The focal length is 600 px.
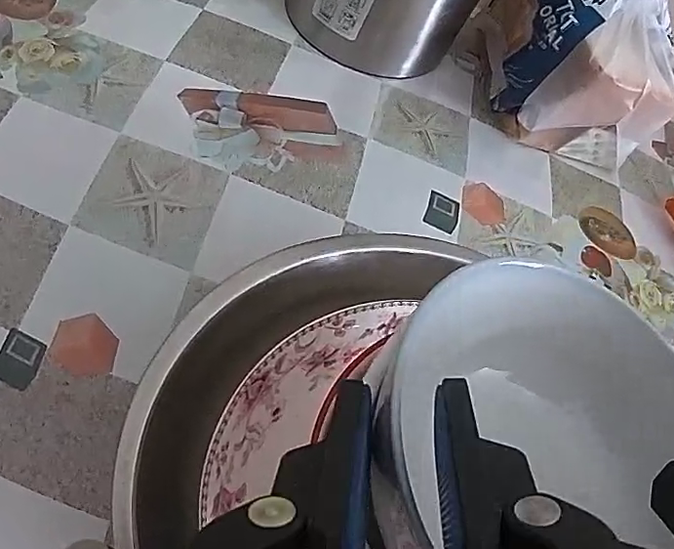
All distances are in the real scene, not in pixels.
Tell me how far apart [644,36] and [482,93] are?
131 mm

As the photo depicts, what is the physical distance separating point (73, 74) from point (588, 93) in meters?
0.306

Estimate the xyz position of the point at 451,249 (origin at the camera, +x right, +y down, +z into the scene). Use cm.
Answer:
(5.1, -1.1, 26.4)

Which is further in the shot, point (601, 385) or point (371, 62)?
point (371, 62)

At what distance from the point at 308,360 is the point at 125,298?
3.74 inches

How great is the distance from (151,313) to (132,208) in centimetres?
5.6

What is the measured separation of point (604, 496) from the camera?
15.3 centimetres

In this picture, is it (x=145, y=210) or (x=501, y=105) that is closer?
(x=145, y=210)

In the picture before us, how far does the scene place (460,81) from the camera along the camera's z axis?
1.359 feet

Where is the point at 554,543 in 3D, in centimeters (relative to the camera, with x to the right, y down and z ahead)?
(2.8, 3.7, 7.1)

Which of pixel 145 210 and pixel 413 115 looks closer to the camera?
pixel 145 210

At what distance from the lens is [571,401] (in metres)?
0.164

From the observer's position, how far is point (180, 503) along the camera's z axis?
181mm

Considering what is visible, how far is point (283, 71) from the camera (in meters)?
0.361

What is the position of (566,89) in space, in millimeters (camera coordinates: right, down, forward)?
(139, -113, 334)

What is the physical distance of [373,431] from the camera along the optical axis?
0.123 m

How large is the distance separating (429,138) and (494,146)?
0.050m

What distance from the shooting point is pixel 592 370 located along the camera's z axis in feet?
0.542

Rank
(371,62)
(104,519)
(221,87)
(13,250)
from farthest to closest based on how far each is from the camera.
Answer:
(371,62)
(221,87)
(13,250)
(104,519)

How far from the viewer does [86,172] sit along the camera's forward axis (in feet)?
0.932

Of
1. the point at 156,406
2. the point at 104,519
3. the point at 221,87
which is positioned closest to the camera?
the point at 156,406

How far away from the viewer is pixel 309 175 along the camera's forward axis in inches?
12.84

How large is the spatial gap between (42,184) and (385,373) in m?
0.222
